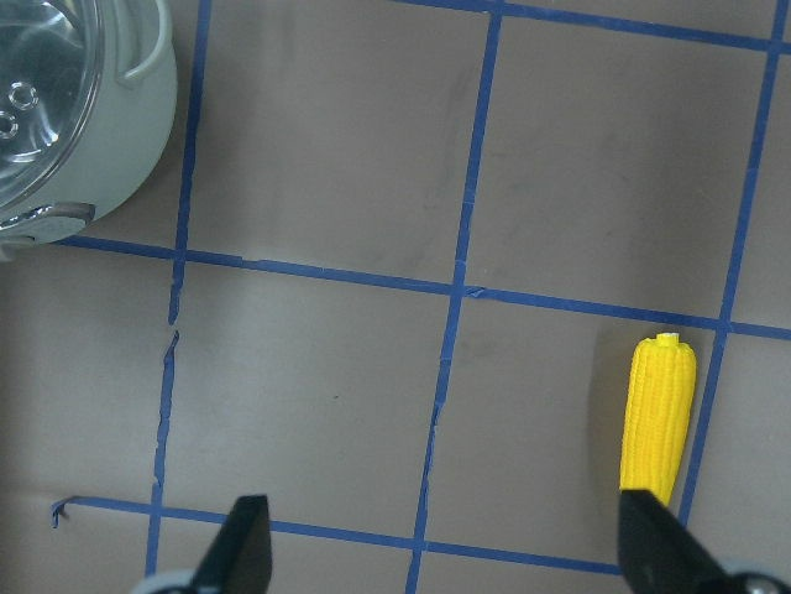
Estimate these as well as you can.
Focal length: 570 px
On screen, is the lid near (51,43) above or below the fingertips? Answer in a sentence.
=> The lid near (51,43) appears above the fingertips in the photo.
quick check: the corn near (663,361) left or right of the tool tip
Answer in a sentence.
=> Pretty sure it's right.
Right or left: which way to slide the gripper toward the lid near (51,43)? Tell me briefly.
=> Left, as far as I can tell.
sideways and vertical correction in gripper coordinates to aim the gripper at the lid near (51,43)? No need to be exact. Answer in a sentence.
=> The gripper should go 268 millimetres to the left and 216 millimetres up.
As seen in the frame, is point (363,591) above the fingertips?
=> No.
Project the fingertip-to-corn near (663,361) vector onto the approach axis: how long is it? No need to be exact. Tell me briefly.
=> Approximately 303 millimetres.
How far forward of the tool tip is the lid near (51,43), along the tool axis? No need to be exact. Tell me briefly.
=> Still 278 millimetres.
